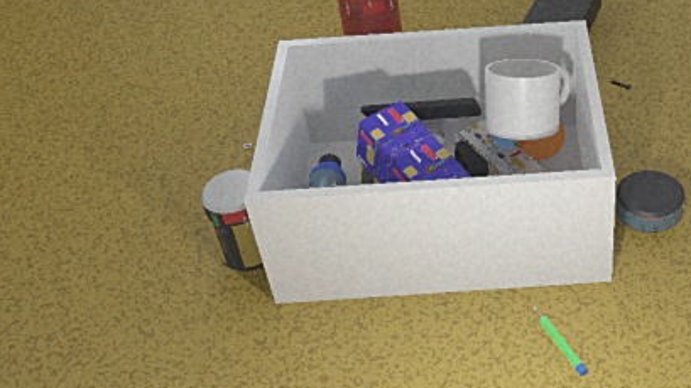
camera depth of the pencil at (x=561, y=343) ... 1.08 m
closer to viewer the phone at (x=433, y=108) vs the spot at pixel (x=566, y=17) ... the phone at (x=433, y=108)
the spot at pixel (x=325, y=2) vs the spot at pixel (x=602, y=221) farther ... the spot at pixel (x=325, y=2)
